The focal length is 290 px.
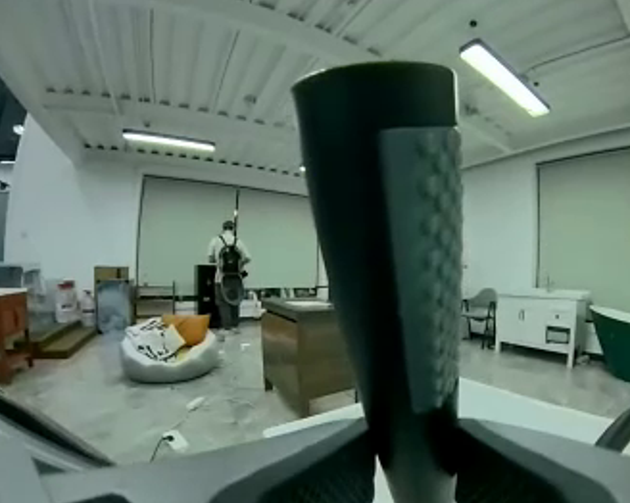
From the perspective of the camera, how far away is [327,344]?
175.5 centimetres

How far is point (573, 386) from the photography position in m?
1.649

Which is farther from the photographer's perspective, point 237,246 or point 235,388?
point 237,246

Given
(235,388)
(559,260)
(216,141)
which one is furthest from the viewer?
(216,141)

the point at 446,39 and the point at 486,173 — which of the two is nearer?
the point at 446,39

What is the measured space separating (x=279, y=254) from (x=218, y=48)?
12.609 feet

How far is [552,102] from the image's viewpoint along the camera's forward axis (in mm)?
2249

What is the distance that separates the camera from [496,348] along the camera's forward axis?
292.1cm

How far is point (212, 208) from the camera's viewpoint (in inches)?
218.33

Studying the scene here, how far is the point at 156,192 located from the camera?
5214 millimetres

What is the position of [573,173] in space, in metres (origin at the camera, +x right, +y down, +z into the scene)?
(3.108, -1.083, 2.608)

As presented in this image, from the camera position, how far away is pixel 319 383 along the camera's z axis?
67.79 inches

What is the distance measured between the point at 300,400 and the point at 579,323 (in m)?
2.836

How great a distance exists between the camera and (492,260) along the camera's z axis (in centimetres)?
362.7

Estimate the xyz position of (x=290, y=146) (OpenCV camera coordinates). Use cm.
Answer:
(-37.9, -146.8, 414.3)

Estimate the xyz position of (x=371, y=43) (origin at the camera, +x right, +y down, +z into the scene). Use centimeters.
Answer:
(37.0, -180.0, 221.3)

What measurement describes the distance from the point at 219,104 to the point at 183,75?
2.045ft

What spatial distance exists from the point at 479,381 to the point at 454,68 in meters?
2.997

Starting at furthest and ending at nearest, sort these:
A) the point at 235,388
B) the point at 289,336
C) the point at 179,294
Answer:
the point at 179,294 > the point at 235,388 > the point at 289,336

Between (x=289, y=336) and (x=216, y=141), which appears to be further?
(x=216, y=141)

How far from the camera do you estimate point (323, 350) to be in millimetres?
1742

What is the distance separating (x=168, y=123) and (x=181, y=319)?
235.7cm

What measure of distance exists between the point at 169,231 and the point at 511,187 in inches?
221.92
